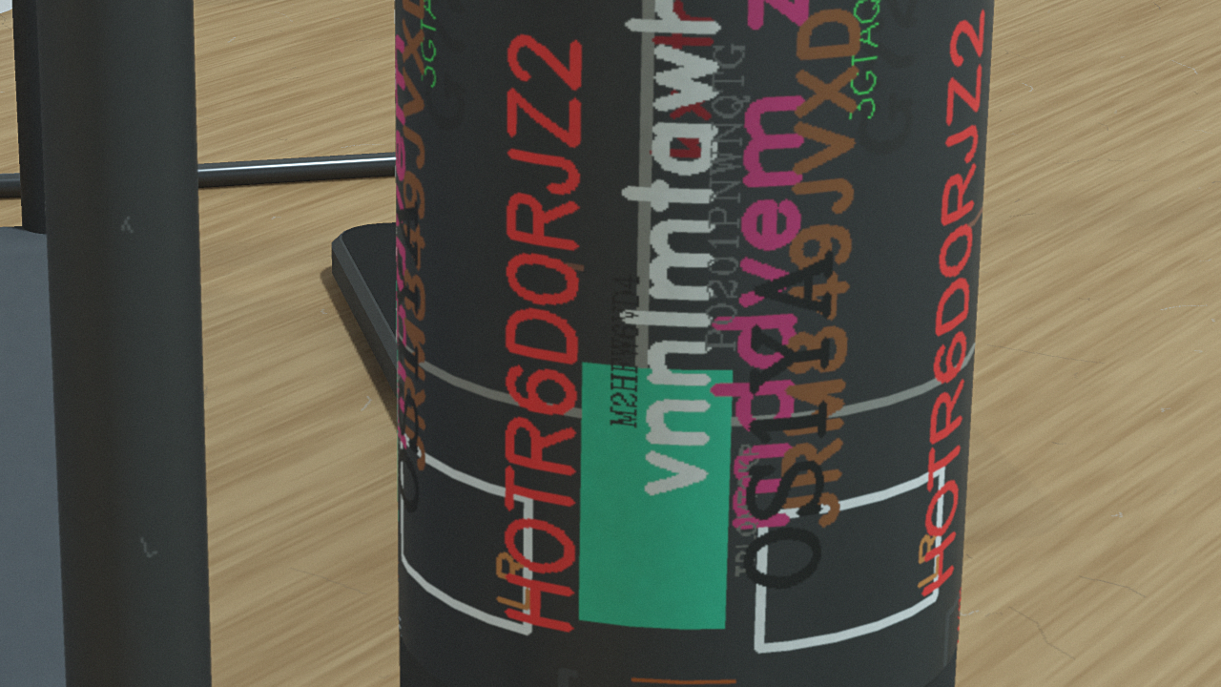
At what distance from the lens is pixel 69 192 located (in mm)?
260

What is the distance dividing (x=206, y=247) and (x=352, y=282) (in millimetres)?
54

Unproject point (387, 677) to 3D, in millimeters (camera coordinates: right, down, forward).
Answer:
(-30, 45, 413)

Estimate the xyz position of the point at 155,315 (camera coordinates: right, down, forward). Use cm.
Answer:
(-3.9, -0.2, 26.3)

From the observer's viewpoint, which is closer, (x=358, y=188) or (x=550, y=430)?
(x=550, y=430)

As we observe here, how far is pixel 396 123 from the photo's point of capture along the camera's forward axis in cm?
31.1

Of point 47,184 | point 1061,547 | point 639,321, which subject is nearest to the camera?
point 47,184

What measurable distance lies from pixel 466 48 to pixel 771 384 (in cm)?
4.3

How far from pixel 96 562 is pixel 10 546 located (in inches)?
6.69

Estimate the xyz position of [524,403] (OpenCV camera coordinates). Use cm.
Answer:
(-0.8, 0.6, 29.9)

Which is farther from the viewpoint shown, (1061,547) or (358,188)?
(358,188)

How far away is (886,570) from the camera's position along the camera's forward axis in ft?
1.01

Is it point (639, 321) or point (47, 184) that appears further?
point (639, 321)

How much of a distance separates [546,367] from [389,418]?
0.21 m

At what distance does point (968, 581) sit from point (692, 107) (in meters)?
0.18

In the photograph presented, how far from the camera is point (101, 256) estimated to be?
26.0 cm

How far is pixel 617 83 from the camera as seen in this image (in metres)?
0.28

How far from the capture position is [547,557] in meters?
0.30

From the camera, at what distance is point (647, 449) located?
0.30 meters

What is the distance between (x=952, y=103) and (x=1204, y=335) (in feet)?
0.89

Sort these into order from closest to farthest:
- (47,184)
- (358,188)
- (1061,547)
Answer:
(47,184)
(1061,547)
(358,188)

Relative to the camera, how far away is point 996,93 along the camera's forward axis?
72.7cm

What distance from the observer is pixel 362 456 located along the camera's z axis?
0.49 meters
